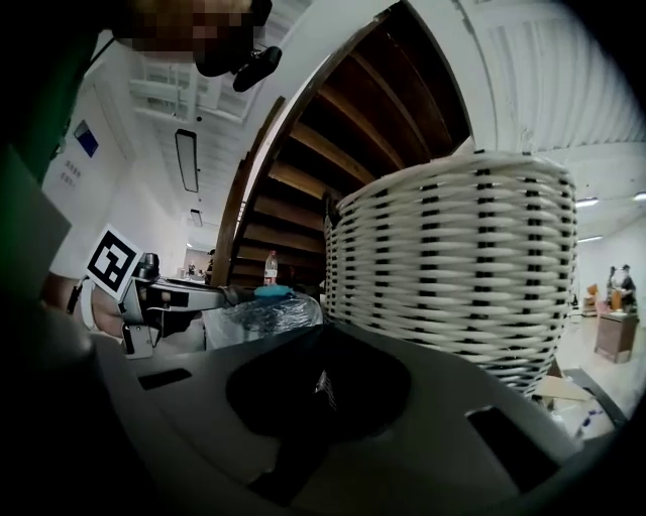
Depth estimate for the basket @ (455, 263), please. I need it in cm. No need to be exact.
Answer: 8
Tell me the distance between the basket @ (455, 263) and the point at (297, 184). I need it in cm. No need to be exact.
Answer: 107
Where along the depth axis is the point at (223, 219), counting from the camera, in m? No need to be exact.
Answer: 1.33
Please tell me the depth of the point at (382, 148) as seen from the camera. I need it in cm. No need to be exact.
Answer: 93
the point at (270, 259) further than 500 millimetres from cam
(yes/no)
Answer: yes
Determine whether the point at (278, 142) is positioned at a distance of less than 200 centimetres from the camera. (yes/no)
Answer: yes
